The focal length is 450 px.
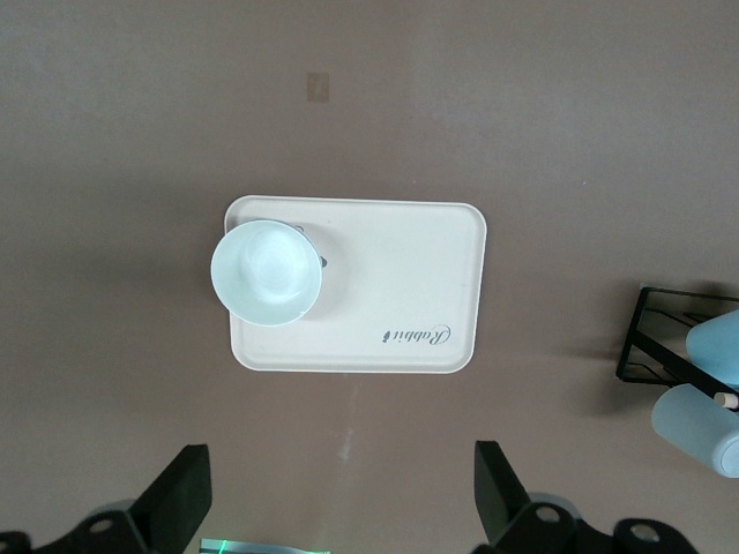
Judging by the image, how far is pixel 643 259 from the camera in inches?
22.05

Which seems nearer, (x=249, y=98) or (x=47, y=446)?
(x=249, y=98)

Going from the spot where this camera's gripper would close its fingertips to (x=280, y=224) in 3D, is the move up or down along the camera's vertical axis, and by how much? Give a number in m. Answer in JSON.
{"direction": "up", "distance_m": 0.124}

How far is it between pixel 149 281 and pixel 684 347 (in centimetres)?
69.6

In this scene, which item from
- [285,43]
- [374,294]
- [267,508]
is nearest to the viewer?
[285,43]

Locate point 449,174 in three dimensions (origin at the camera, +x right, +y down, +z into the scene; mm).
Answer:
(89, -125, 521)

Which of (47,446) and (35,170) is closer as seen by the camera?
(35,170)

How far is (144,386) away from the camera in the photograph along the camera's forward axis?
0.580m

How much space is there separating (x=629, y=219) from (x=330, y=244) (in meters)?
0.367

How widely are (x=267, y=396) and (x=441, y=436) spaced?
24.5 centimetres

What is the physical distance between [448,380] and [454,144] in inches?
11.83

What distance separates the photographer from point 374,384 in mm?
593

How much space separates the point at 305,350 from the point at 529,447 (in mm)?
346

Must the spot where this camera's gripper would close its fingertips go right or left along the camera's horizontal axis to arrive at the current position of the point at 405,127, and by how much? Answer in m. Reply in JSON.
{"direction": "right", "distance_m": 0.047}

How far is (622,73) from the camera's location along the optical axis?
19.56 inches

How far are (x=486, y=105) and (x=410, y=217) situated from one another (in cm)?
15.1

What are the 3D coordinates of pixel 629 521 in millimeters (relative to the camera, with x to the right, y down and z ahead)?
(58, 54, 99)

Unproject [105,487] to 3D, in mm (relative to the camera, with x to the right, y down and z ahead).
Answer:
(-375, 288, 621)

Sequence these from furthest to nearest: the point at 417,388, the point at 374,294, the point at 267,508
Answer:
the point at 267,508, the point at 417,388, the point at 374,294

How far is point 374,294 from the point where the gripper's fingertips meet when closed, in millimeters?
395

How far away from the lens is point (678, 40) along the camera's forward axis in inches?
19.29

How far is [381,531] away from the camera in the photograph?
0.662 metres

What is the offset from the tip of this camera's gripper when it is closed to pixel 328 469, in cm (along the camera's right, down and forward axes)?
(-5.2, 20.1, 46.3)

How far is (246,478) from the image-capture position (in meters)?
0.626

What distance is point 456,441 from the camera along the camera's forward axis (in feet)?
2.046

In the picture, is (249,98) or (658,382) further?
(658,382)

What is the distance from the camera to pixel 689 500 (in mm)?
670
